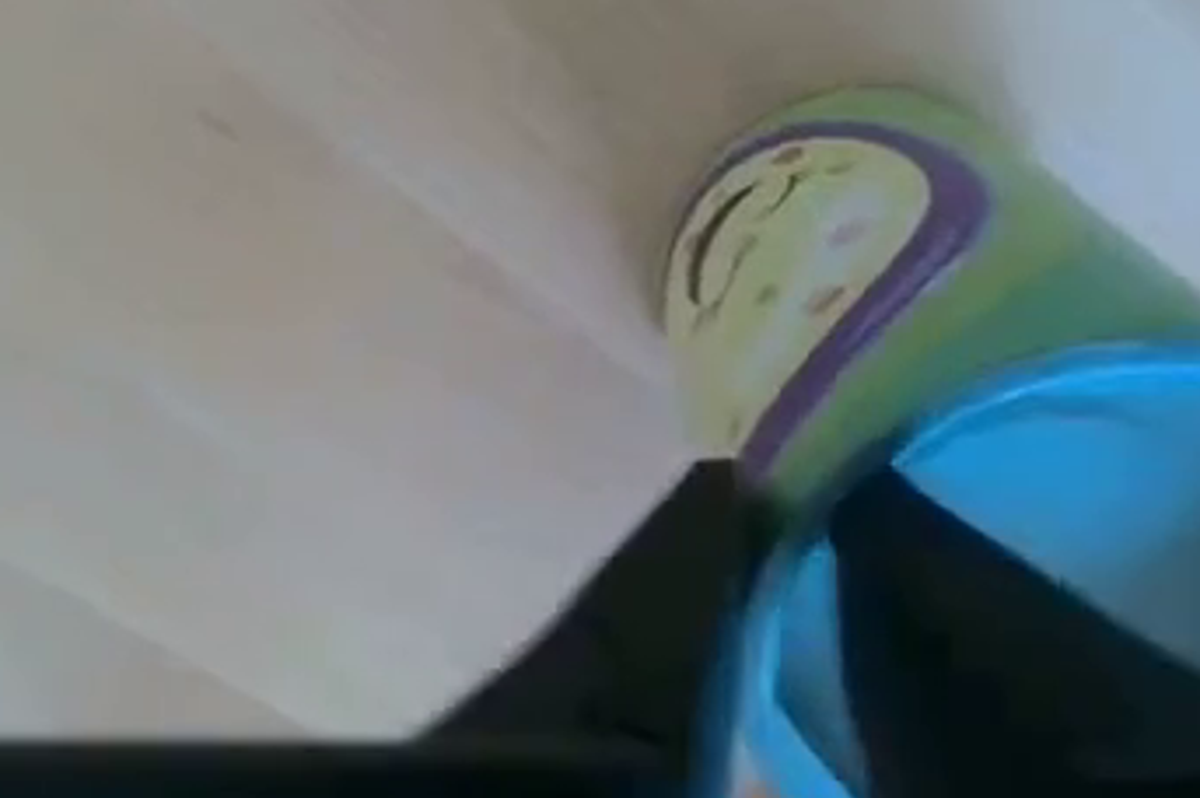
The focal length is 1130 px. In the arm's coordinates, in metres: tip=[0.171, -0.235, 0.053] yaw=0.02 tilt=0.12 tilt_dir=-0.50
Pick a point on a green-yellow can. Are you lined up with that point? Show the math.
Green-yellow can: pixel (1019, 383)
Going straight down, the gripper lands at: (741, 430)
Offset right in the picture ≈ 0.020 m
Offset up in the picture ≈ 0.017 m
Picture right, in the arm's axes = (cos(yaw), sin(yaw)) = (cos(0.02), sin(0.02)) = (1.000, 0.020)
Picture up, in the arm's axes = (-sin(yaw), cos(yaw)) = (-0.020, 1.000)
Move = offset right × picture right + offset up × picture up = 0.020 × (1.000, 0.020) + 0.017 × (-0.020, 1.000) = (0.020, 0.017) m
Goal = tip + move = (0.171, -0.235) + (0.020, 0.017) = (0.191, -0.218) m
Distance to move = √(0.020² + 0.017²) = 0.026 m
Lined up (within 0.02 m)? 0.026 ≥ 0.02, so no
